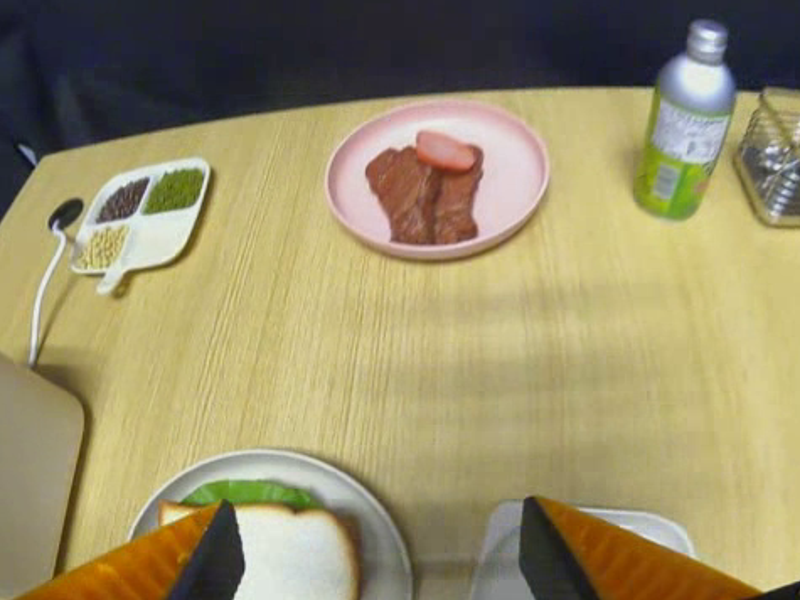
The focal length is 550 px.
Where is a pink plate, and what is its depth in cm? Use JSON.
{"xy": [516, 169], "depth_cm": 49.4}
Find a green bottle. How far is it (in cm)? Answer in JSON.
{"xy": [684, 127], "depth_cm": 33.1}
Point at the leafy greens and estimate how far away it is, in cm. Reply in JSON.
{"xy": [250, 494], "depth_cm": 33.9}
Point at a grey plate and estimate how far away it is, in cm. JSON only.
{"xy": [384, 540], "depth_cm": 31.0}
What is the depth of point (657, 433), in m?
0.328
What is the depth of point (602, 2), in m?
0.492
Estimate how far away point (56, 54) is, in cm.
73.2
